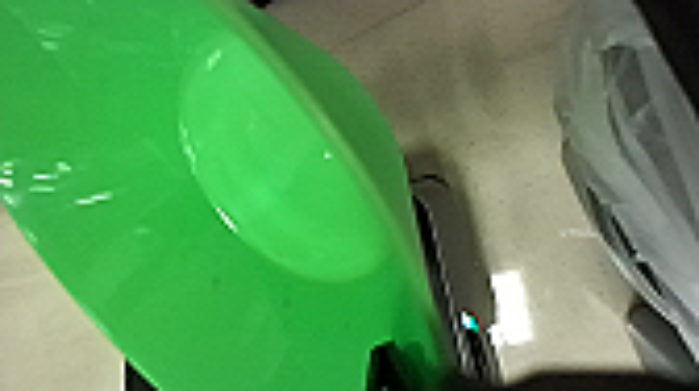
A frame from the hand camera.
**Question:** As seen in the photo, which lies farther from the camera: the floor @ (488, 114) or the point at (118, 39)?
**Answer:** floor @ (488, 114)

**Question:** How far is the point at (118, 39) to the floor @ (488, 114) in millimeters? Just the number.
**Answer:** 722

**Question:** I want to know how far the point at (239, 334) is from the camera. (Unit: millimeters) Just the number.
**Answer:** 191

**Question:** Estimate depth: the point at (484, 114). (Unit: millimeters) Just the number.
**Answer:** 768

**Question:** what is distance between the point at (205, 35) and the point at (239, 301)
(Unit: millimeters) Just the number.
**Answer:** 131

**Question:** From where the camera stands, is the point at (205, 35) or the point at (239, 301) closer?
**Answer:** point at (205, 35)

**Question:** Tell me how far into the scene the point at (247, 230) sits, measured from the camera. (Unit: millimeters) Just the number.
**Answer:** 207

**Question:** how about the point at (47, 230), is it farther than 300 mm from the camera
**Answer:** No

